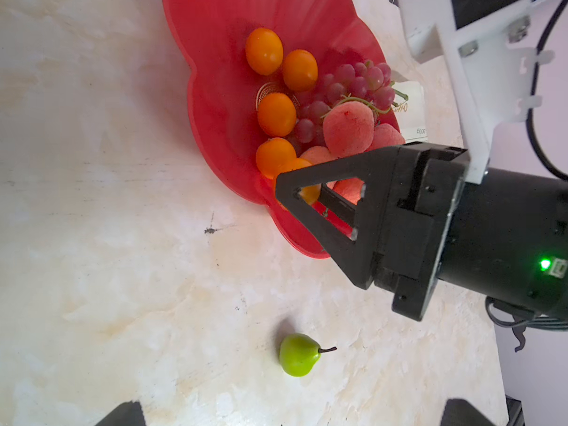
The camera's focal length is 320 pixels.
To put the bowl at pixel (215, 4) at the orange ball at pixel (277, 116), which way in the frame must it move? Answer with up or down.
Down.
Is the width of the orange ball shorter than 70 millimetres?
Yes.
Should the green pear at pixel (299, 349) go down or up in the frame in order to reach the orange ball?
Up.
